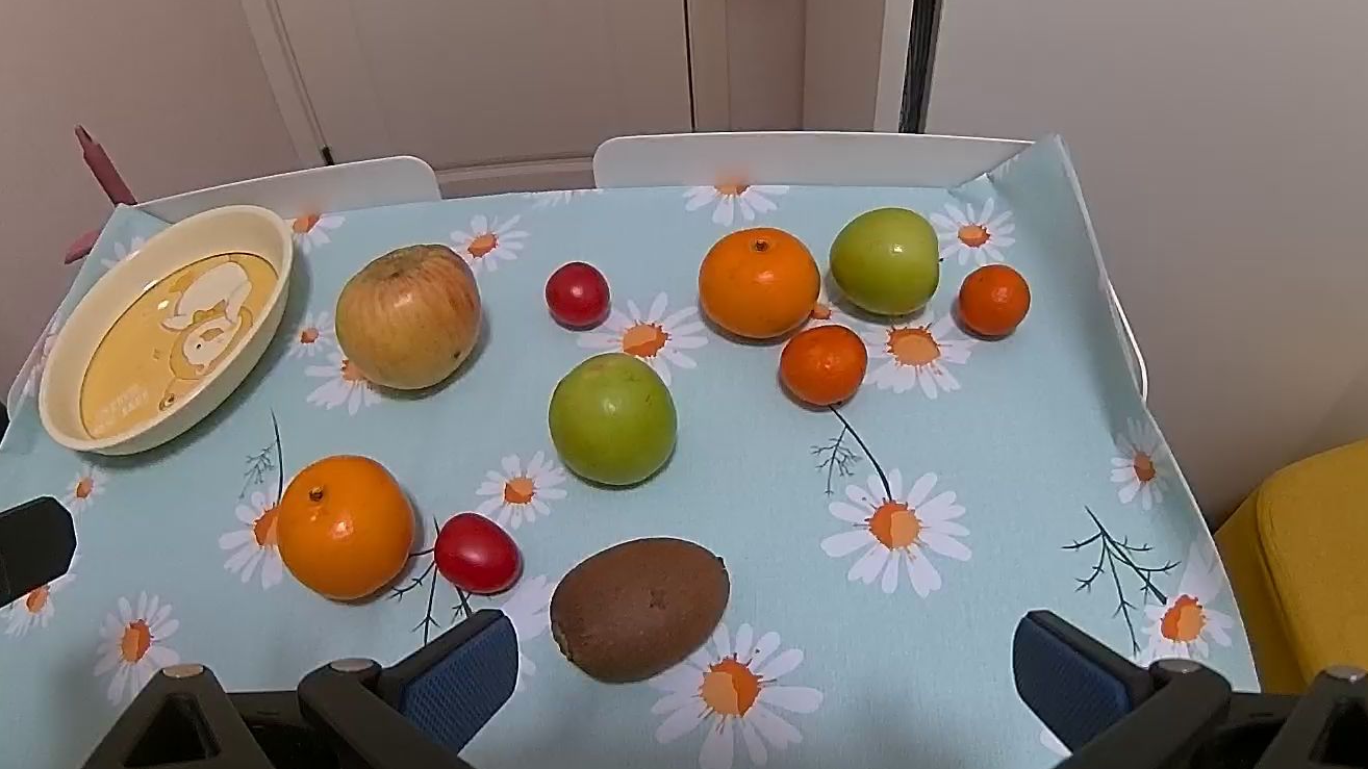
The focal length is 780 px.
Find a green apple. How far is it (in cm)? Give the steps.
Pixel: (612, 420)
Edge pixels: (612, 354), (612, 485)
Span in the image = 485 - 354 = 131 px
Physical span ≈ 5.5 cm
Distance from the camera = focal length × physical span / span in the image = 780 × 5.5 / 131 = 32.7 cm
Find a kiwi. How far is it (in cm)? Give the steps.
Pixel: (641, 604)
Edge pixels: (559, 647), (724, 565)
Span in the image = √((724 - 559)² + (647 - 565)²) = 184 px
Physical span ≈ 6.8 cm
Distance from the camera = focal length × physical span / span in the image = 780 × 6.8 / 184 = 28.8 cm
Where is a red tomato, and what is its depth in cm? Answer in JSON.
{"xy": [479, 557], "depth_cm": 29.2}
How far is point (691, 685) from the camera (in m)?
0.285
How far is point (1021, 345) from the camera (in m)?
0.387
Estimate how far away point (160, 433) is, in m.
0.324
